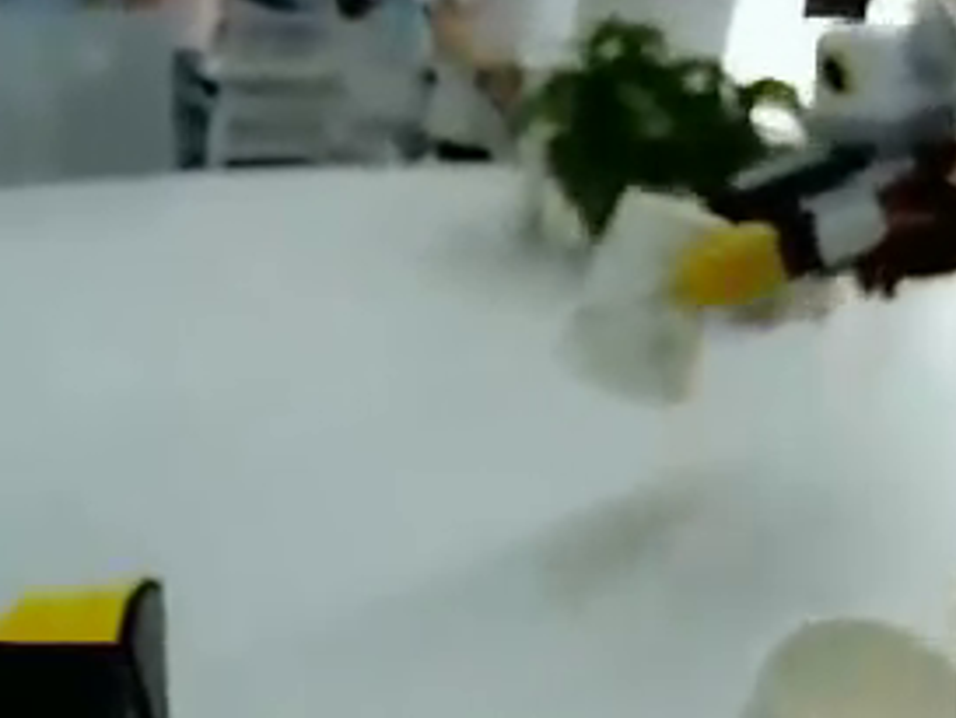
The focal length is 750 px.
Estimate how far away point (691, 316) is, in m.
0.332
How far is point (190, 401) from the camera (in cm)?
48.0
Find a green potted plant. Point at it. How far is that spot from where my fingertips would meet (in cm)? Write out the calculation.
Where the fingertips would meet: pixel (530, 555), depth ≈ 12.4 cm
Green potted plant: pixel (639, 117), depth ≈ 77.3 cm
Ahead = object depth - fingertip depth = 77.3 - 12.4 = 64.9 cm
Right of the fingertips ≈ 10.2 cm
Down from the fingertips ≈ -20.9 cm
Straight-line distance = √(ahead² + right² + down²) = √(64.9² + 10.2² + (-20.9)²) = 68.9 cm
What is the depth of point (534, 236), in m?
1.028
